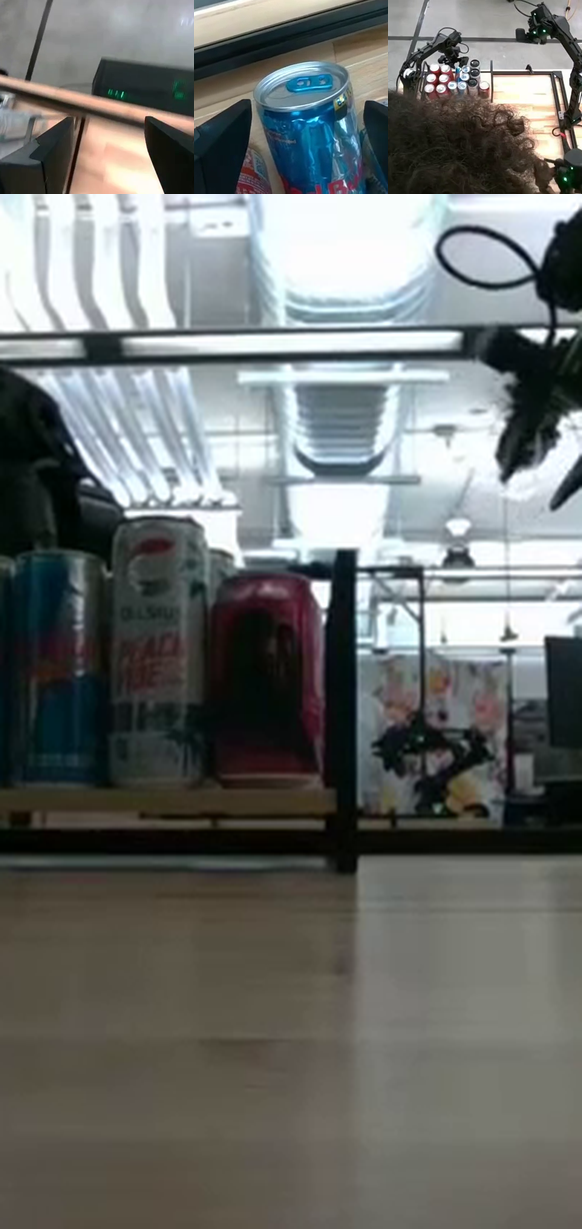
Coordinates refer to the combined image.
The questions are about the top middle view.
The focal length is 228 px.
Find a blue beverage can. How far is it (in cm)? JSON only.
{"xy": [306, 131], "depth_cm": 10.3}
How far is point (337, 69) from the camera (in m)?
0.119
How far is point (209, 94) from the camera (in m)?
0.178
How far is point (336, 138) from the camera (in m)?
0.108
